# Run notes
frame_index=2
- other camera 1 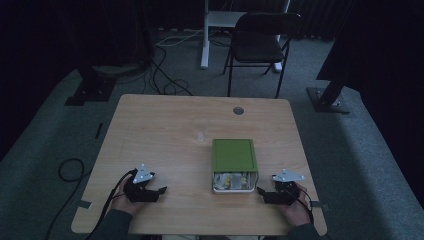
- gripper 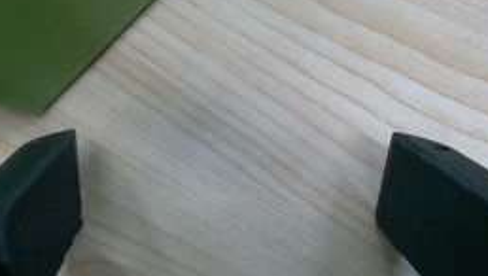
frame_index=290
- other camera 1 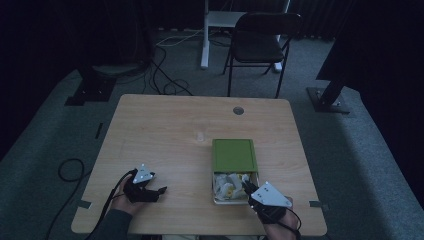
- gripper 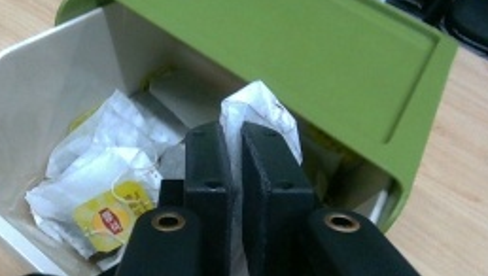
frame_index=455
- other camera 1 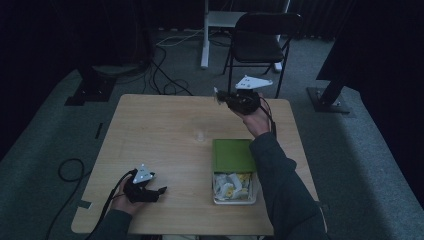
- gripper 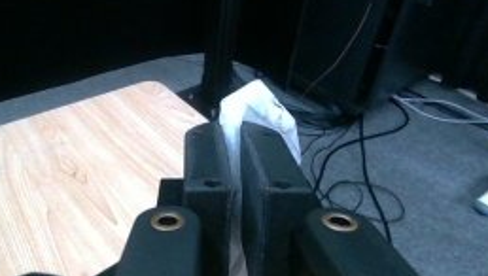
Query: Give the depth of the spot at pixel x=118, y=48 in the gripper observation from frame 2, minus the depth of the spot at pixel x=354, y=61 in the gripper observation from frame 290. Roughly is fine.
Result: -0.06 meters
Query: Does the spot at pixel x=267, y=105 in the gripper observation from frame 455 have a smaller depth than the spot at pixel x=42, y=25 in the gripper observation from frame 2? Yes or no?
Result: No
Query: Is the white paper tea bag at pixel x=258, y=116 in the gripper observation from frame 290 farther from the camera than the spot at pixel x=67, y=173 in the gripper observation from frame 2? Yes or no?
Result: Yes
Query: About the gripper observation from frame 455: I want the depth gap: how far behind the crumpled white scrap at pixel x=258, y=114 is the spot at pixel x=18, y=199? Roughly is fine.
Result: About 0.30 meters
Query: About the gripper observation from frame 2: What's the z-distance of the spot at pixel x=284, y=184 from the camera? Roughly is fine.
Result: About 0.11 meters
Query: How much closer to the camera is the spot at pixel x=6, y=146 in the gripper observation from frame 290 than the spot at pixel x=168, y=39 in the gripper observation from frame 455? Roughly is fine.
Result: 1.47 meters
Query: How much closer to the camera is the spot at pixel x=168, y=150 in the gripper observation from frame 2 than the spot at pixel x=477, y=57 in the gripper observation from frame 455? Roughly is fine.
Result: 1.83 meters
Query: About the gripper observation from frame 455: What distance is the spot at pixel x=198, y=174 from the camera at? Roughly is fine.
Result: About 0.08 meters
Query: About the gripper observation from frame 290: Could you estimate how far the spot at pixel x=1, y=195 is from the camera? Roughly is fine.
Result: About 0.17 meters
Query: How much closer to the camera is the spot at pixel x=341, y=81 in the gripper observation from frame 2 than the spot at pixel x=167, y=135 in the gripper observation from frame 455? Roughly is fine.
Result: 0.41 meters
